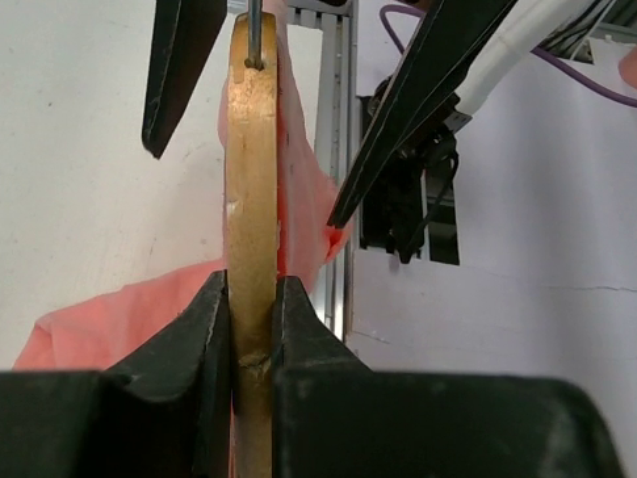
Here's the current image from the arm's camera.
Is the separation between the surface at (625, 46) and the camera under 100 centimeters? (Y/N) Y.
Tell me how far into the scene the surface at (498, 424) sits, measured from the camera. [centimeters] About 3.4 centimeters.
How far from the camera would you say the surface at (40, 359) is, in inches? About 17.0 inches.
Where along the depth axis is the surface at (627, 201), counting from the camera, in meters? About 0.678 meters.
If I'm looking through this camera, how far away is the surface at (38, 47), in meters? About 0.573 meters.
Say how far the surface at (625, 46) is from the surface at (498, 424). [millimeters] About 949 millimeters.
